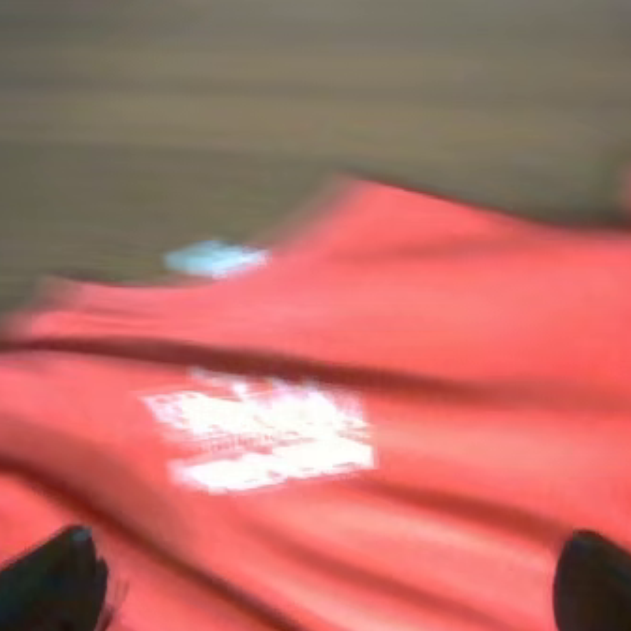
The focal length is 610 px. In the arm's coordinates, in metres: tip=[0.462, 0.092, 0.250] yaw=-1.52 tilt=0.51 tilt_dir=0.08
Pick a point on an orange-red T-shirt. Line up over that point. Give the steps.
Orange-red T-shirt: at (352, 432)
Spot straight below the gripper: (335, 433)
Gap right in the picture ≈ 0.010 m
Gap up in the picture ≈ 0.000 m
Picture right, in the arm's axes = (cos(yaw), sin(yaw)) = (cos(-1.52), sin(-1.52)) = (0.051, -0.999)
Picture up, in the arm's axes = (-sin(yaw), cos(yaw)) = (0.999, 0.051)
Move = gap right × picture right + gap up × picture up = 0.010 × (0.051, -0.999) + 0.000 × (0.999, 0.051) = (0.001, -0.010) m
Goal = tip + move = (0.462, 0.092) + (0.001, -0.010) = (0.463, 0.082) m
Length of the move = √(0.001² + (-0.010)²) = 0.010 m
Lined up to begin with (within 0.02 m)? 0.010 < 0.02, so yes
